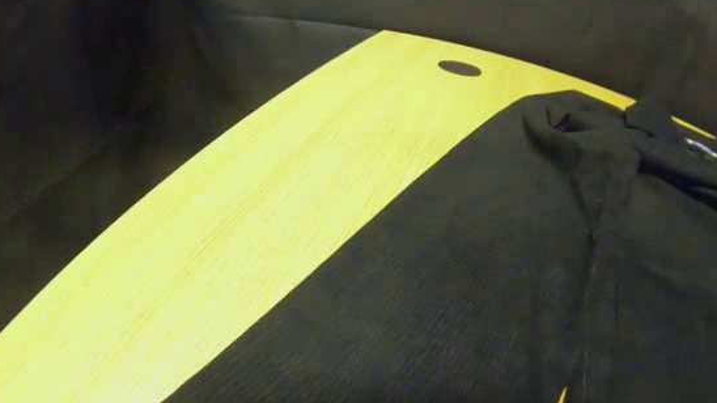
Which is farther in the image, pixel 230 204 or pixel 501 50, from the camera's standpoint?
pixel 501 50

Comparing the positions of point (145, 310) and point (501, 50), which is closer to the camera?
point (145, 310)

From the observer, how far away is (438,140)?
0.986ft

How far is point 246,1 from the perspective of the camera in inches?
24.72

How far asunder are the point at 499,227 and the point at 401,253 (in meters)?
0.063

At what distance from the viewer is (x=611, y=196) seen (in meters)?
0.249

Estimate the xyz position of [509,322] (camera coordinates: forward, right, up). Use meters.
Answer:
(0.169, 0.069, -0.059)

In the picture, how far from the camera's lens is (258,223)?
0.693 ft

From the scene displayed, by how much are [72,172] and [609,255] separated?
24.26 inches

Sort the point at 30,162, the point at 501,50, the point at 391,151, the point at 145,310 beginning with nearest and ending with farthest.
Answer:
the point at 145,310 < the point at 391,151 < the point at 30,162 < the point at 501,50

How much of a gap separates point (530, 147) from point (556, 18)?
405mm

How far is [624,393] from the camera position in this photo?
135 millimetres

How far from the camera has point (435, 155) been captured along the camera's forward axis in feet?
0.925

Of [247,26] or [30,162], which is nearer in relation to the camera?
[30,162]

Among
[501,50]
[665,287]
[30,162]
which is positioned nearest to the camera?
[665,287]

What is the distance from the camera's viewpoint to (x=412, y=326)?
165 mm

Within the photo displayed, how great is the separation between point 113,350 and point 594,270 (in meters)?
0.240

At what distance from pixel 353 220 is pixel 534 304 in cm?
10.4

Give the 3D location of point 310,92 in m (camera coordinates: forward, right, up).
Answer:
(0.358, -0.041, 0.112)

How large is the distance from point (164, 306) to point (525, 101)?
1.193 feet

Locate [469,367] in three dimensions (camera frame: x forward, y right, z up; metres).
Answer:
(0.150, 0.046, -0.074)

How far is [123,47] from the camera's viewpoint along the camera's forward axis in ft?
1.714

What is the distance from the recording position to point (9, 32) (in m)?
0.316
